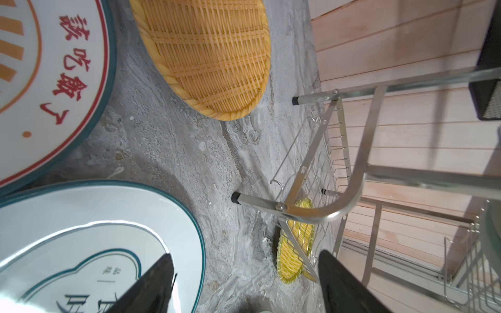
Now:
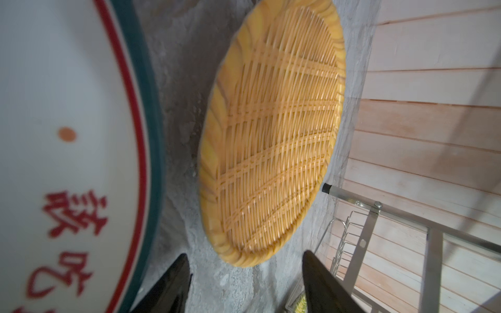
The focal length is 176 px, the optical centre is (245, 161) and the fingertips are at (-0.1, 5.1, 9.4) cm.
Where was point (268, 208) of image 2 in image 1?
[218, 85]
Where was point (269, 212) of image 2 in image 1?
[219, 88]
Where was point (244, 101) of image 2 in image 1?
out of view
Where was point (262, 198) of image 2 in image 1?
[208, 74]
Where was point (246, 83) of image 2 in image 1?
out of view
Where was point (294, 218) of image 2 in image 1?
[249, 101]
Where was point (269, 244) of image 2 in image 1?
[227, 110]
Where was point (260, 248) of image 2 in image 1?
[218, 109]
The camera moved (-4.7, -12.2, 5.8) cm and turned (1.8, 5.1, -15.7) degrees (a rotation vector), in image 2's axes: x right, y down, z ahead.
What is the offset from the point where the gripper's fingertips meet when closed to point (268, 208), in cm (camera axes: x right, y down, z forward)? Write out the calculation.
In image 1: (218, 85)
Lens distortion: small
Corrected for the turn = (218, 85) rotated by (-1.8, -5.1, 15.7) degrees = (223, 84)
Disparity in y = 84 − 208 = -124 px
Pixels from centre = 84 − 161 = -77 px
Depth = (focal length × move down − pixels from centre × move ahead) / disparity = (176 × (-12.2) − (-77) × 5.8) / (-124) = (-2147.2 − (-446.6)) / (-124) = -1700.6 / (-124) = 13.7 cm
Right of the camera ≈ 1.8 cm
Down from the camera ≈ 3.5 cm
Offset = (right, down, depth) − fingertips = (1.8, 3.5, 13.7) − (-0.1, 5.1, 9.4) = (1.9, -1.6, 4.3) cm
Between the fingers? no
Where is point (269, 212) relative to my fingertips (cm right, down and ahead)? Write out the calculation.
In image 1: (219, 88)
Lens distortion: small
Corrected for the turn = (219, 88) rotated by (-1.8, -5.1, 15.7) degrees = (224, 87)
Disparity in y = 87 − 212 = -125 px
Pixels from centre = 87 − 161 = -74 px
Depth = (focal length × move down − pixels from centre × move ahead) / disparity = (176 × (-12.2) − (-74) × 5.8) / (-125) = (-2147.2 − (-429.2)) / (-125) = -1718 / (-125) = 13.7 cm
Right of the camera ≈ 1.9 cm
Down from the camera ≈ 3.8 cm
Offset = (right, down, depth) − fingertips = (1.9, 3.8, 13.7) − (-0.1, 5.1, 9.4) = (2.0, -1.3, 4.3) cm
Between the fingers? no
